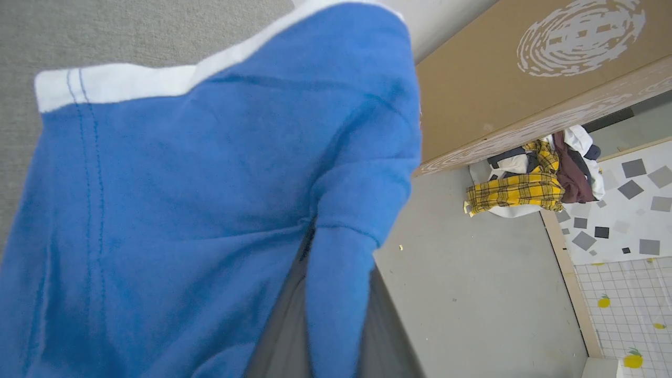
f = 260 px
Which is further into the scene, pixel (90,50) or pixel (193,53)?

pixel (193,53)

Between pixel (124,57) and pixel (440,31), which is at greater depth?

pixel (440,31)

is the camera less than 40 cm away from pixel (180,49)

Yes.

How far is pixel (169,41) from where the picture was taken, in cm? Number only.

17.8

